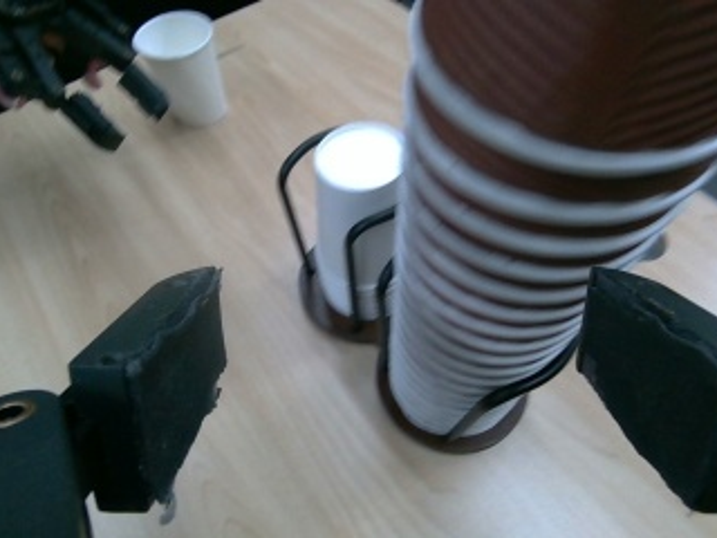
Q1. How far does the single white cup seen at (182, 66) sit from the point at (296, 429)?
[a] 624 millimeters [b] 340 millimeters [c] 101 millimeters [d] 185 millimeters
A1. b

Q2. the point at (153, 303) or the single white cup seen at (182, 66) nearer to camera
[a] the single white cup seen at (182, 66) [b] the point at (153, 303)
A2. b

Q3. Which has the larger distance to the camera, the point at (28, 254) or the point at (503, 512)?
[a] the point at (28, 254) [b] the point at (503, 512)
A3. a

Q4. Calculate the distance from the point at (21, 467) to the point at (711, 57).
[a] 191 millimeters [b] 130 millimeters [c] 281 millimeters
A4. b

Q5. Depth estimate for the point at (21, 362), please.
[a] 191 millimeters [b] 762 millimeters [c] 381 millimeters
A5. c

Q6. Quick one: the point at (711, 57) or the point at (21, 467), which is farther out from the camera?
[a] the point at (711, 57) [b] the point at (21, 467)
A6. a

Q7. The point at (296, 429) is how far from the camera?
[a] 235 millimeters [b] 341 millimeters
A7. b

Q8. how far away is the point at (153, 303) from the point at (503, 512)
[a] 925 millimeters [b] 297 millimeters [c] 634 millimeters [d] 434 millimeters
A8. b

